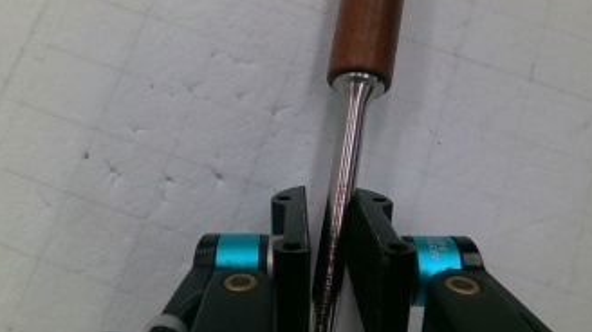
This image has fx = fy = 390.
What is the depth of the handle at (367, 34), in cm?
9.1
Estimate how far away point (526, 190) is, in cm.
11.5
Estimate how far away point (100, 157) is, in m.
0.113
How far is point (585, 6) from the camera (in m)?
0.125
